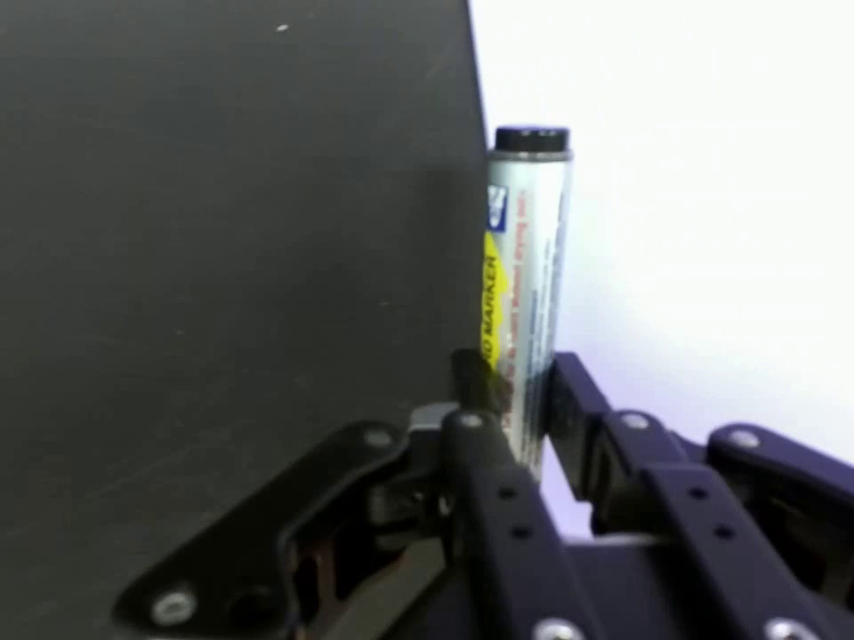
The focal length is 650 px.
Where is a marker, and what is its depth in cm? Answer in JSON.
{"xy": [530, 156], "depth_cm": 14.0}
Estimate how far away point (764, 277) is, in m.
0.217
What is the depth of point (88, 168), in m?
0.186
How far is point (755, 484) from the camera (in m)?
0.115
